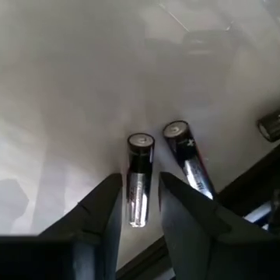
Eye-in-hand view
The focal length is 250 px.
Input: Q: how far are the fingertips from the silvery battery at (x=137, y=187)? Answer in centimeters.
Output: 0.3
